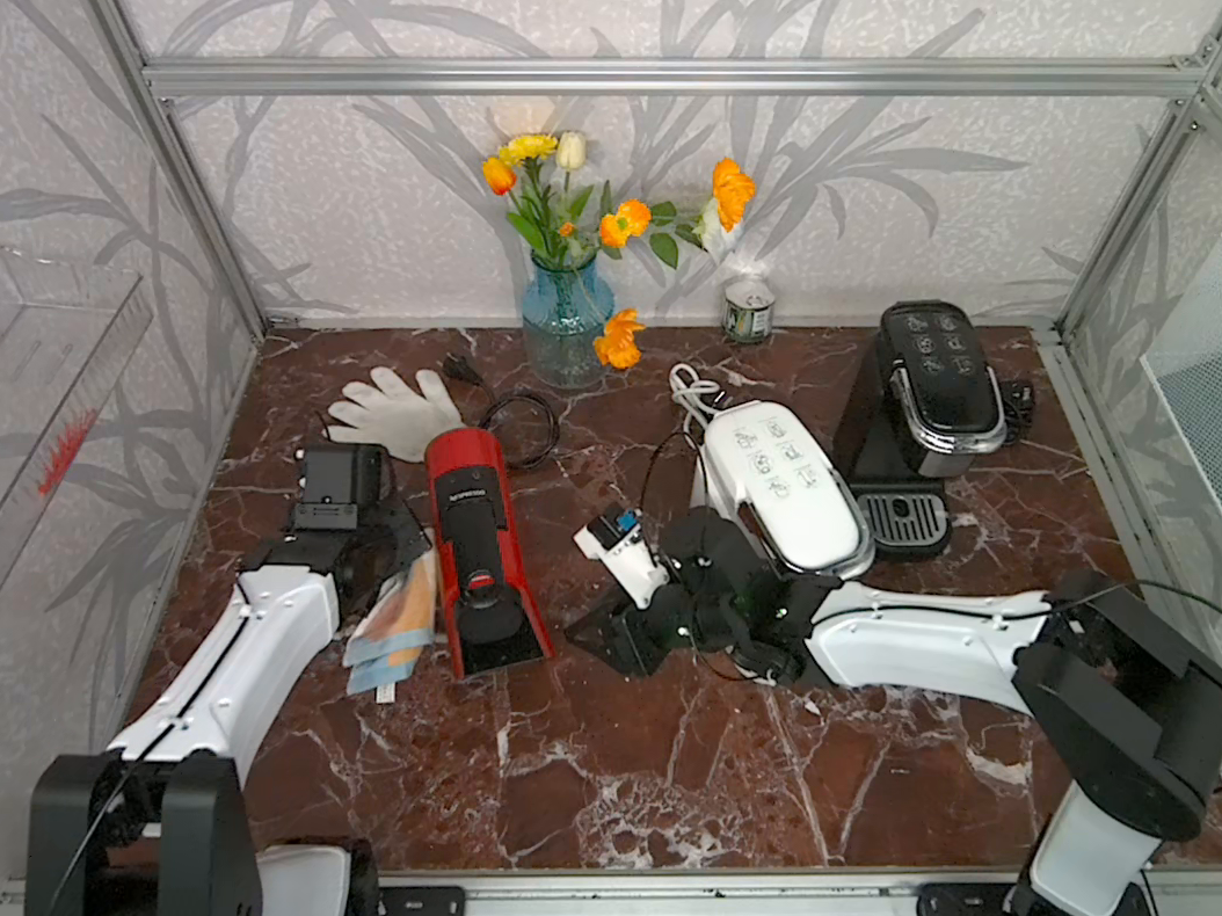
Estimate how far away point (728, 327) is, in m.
1.212
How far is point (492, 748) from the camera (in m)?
0.857
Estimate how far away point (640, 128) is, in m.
1.040
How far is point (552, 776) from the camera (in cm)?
84.4
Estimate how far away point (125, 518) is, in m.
0.968
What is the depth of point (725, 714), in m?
0.884
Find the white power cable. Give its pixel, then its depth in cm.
(691, 390), 111.2 cm
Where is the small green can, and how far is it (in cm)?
(749, 307), 118.0 cm
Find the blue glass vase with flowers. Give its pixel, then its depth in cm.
(571, 331), 107.8 cm
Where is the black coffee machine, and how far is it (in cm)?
(917, 406), 84.4 cm
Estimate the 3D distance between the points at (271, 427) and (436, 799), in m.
0.540
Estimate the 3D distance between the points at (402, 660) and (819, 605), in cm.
38.0
